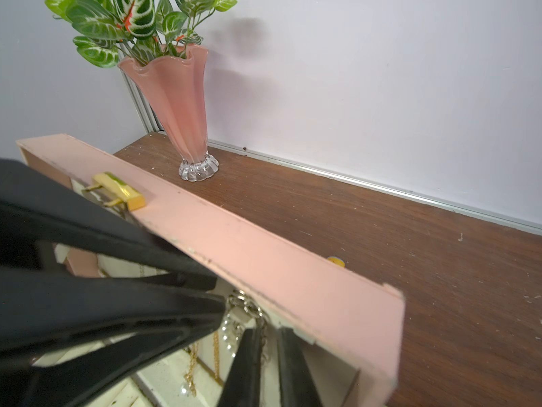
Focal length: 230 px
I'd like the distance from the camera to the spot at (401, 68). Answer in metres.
The spot at (401, 68) sits about 0.361 metres away.
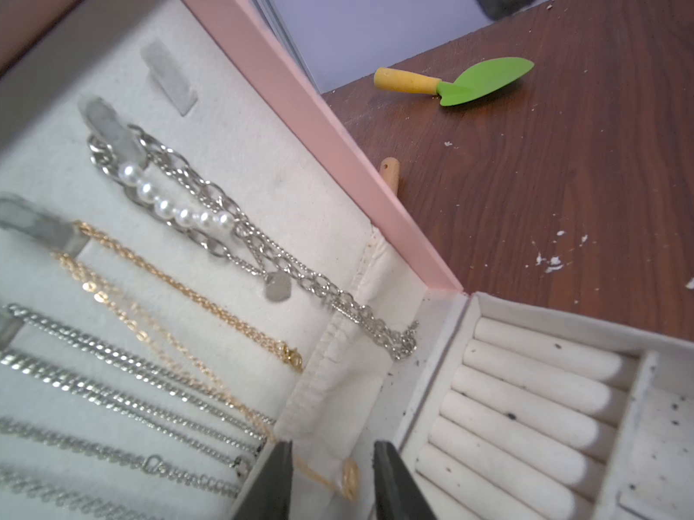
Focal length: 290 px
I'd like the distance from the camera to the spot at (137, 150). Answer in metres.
The spot at (137, 150) sits about 0.102 metres away.
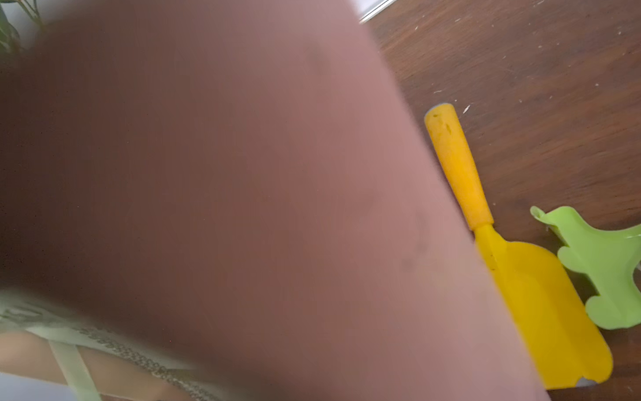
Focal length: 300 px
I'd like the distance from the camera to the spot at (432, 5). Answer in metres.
The spot at (432, 5) sits about 0.358 metres away.
